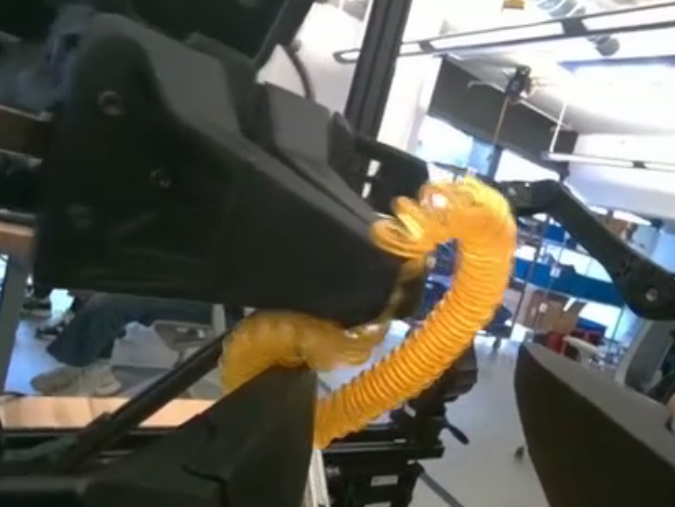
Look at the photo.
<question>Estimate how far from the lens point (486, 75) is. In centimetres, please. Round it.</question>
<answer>Approx. 473 centimetres.</answer>
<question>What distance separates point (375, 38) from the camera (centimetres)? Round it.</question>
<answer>Approx. 59 centimetres.</answer>
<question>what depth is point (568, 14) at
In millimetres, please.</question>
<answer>Approx. 2784 millimetres.</answer>
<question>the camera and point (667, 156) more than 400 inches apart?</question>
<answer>Nope.</answer>
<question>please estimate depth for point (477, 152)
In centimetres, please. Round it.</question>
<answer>Approx. 481 centimetres.</answer>
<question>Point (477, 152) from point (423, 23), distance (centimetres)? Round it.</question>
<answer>Approx. 150 centimetres.</answer>
